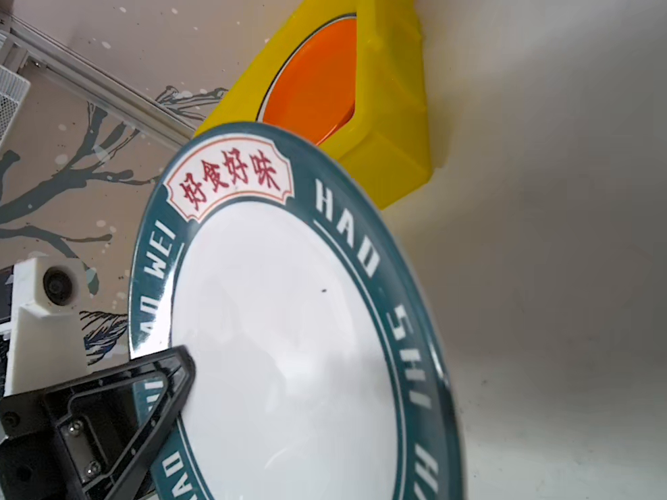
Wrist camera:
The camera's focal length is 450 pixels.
Report the depth value at the surface at (x=104, y=46).
A) 72.0cm
B) 32.0cm
C) 48.0cm
A)

camera to the surface at (x=202, y=225) distance pls
A) 17.6cm
B) 8.3cm
A)

how far is it the surface at (x=104, y=46) to the surface at (x=202, y=225)
A) 134.4cm
B) 69.4cm
B)

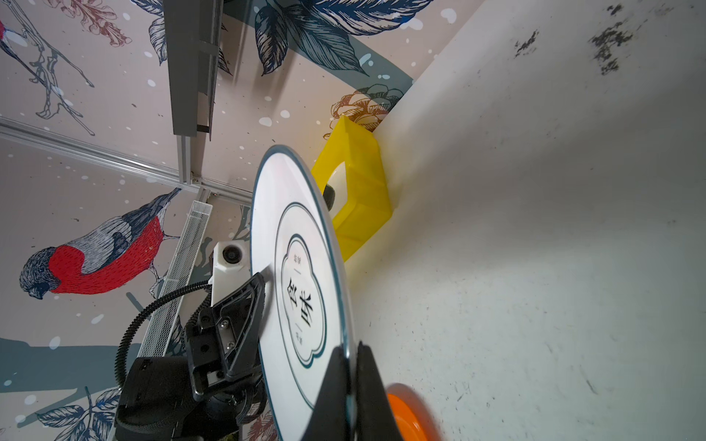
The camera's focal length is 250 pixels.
Report the depth value at the surface at (x=107, y=320).
A) 227.4cm
B) 96.8cm
C) 148.4cm
D) 63.2cm
D)

camera to the surface at (x=514, y=57) distance pls
A) 9.6cm
B) 5.3cm
C) 31.1cm
D) 17.2cm
C)

how far is it the surface at (x=453, y=85) to the surface at (x=425, y=38)
A) 25.7cm
B) 12.4cm
B)

